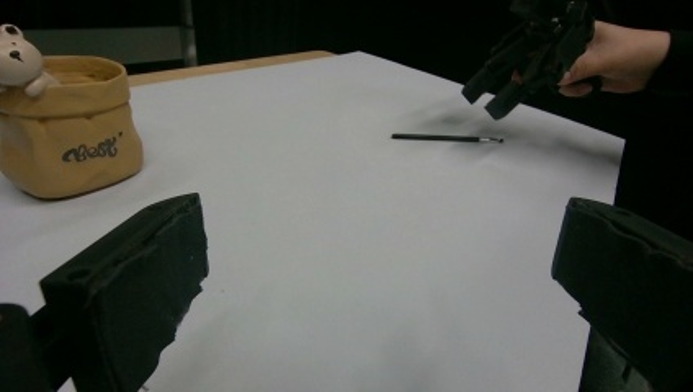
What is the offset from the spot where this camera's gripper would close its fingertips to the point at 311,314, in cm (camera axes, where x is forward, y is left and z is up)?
(8.2, 2.9, -5.8)

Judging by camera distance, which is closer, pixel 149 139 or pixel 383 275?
pixel 383 275

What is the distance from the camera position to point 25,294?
18.0 centimetres

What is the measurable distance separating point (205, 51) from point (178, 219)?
2.190 meters

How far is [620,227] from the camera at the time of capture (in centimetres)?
7.2

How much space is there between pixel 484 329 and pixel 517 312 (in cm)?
3.0

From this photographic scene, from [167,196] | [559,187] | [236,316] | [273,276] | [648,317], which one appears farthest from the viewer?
[559,187]

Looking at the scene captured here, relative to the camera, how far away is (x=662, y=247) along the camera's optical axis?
63mm

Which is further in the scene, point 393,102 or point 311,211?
point 393,102

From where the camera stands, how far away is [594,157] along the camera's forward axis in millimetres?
453

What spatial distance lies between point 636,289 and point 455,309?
0.157m

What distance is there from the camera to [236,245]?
231mm

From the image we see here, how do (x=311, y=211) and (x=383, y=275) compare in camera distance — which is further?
(x=311, y=211)

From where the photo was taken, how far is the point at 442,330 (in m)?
0.200

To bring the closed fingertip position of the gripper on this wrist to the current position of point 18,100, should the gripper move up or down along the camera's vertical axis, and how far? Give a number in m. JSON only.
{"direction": "up", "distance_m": 0.064}

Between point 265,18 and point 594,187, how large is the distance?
2314mm

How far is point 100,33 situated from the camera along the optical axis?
1518mm

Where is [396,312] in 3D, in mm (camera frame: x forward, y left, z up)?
(206, -29, -68)

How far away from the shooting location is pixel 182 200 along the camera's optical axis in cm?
8.3

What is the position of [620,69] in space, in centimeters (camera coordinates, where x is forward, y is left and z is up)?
(36.9, -28.7, 13.4)

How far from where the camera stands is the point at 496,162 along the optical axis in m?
0.396

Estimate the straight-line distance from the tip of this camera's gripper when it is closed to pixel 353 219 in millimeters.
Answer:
159

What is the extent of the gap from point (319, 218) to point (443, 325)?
11.5cm

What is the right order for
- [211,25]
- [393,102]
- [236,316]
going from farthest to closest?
[211,25] → [393,102] → [236,316]

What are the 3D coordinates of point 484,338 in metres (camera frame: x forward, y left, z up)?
(0.200, -0.078, -0.081)

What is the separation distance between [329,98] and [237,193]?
0.827 feet

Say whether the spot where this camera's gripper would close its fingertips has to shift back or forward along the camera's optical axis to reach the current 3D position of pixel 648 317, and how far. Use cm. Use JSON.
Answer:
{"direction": "back", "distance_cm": 4.9}
